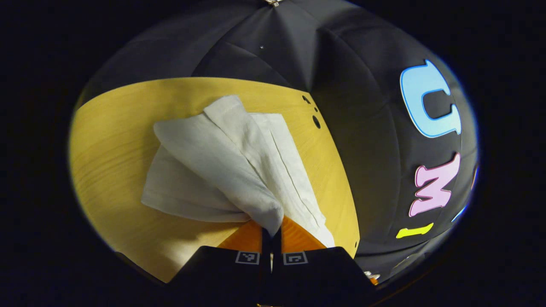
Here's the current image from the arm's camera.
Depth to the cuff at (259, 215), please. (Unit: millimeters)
110 mm
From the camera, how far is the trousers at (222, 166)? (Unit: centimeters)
11.6 cm
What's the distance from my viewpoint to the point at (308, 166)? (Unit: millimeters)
293 mm
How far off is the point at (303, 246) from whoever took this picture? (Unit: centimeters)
6.7 cm
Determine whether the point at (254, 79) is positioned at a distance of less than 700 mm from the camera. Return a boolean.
true
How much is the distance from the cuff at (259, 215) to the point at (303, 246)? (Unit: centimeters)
5.3 cm
